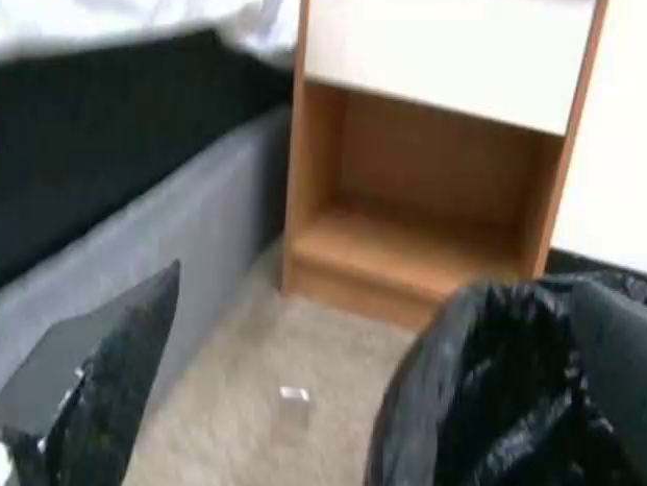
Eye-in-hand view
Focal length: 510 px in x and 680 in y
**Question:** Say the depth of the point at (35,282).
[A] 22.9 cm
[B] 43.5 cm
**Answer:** B

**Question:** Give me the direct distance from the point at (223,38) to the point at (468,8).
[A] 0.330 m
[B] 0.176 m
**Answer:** A

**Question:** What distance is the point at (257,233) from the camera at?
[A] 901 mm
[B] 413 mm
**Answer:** A

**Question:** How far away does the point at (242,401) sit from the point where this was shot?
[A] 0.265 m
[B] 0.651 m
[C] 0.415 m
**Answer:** B

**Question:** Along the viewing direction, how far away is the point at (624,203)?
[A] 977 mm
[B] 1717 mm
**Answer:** A

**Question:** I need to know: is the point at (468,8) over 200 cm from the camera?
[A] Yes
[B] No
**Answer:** B

